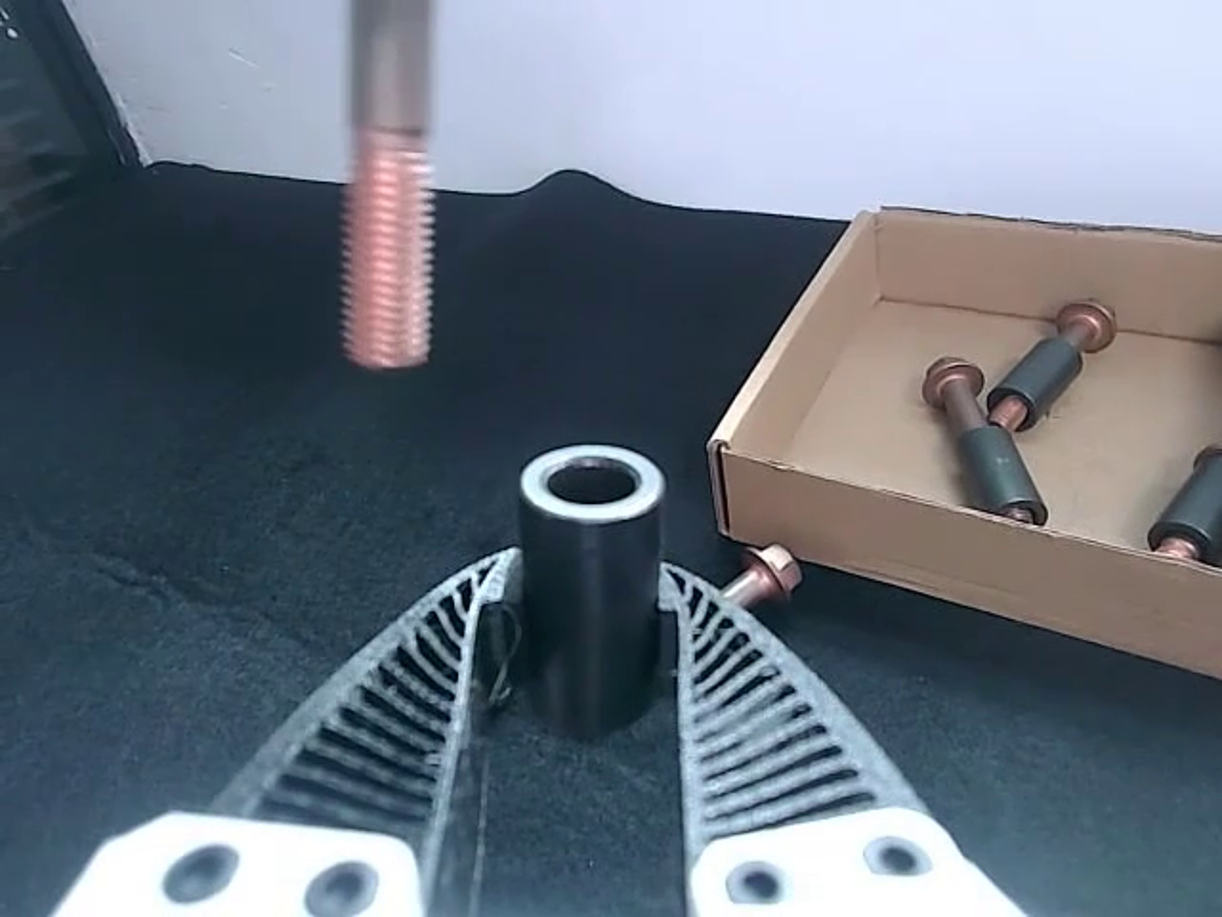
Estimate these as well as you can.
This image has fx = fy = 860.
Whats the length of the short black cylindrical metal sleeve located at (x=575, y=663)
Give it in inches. About 1.7 in, I think.
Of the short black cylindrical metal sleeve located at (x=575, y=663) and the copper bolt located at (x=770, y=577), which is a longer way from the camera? The copper bolt is the more distant one.
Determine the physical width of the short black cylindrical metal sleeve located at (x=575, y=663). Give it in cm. About 1.9 cm.
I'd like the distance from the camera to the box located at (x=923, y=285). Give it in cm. Maybe 35.1 cm.
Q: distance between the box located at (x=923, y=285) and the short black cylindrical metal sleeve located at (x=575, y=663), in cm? Straight line: 28.1 cm.
